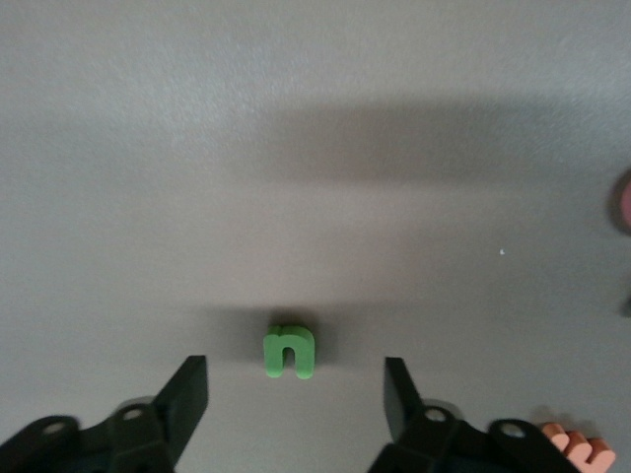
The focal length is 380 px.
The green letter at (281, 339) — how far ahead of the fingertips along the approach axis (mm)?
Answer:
14 mm from the fingertips.
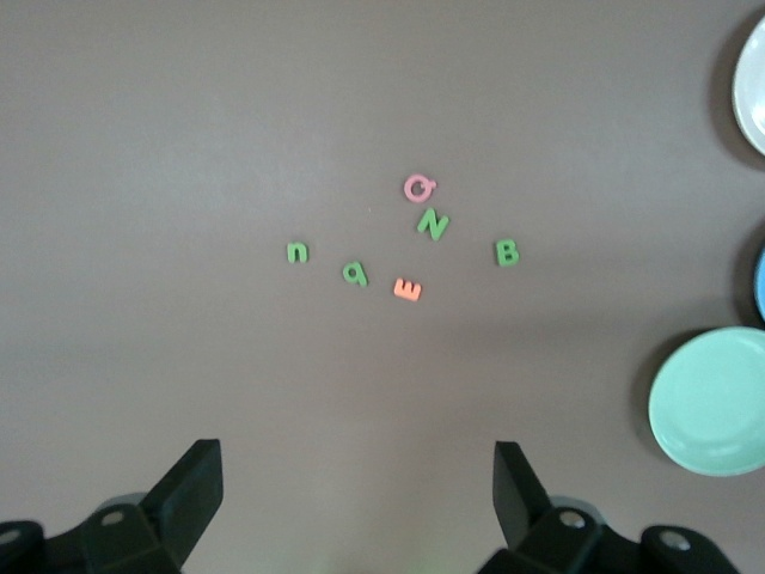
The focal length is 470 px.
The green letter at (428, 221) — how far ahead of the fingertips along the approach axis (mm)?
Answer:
424 mm from the fingertips.
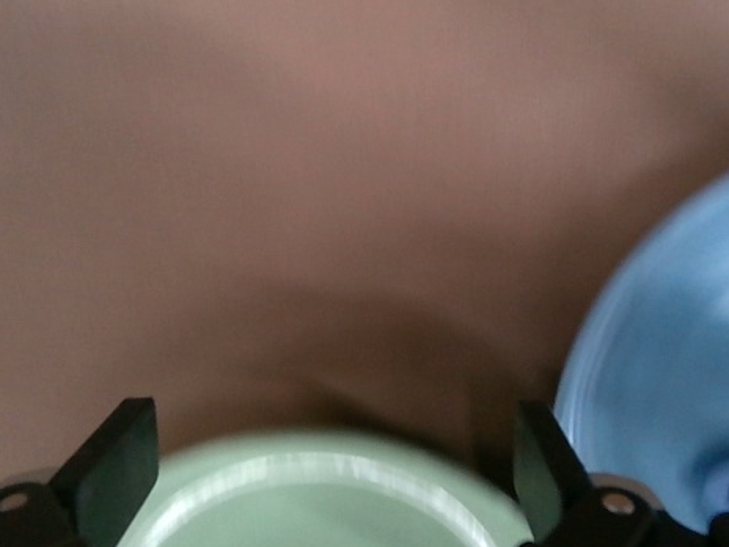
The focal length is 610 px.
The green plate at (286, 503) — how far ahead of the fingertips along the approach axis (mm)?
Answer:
45 mm from the fingertips.
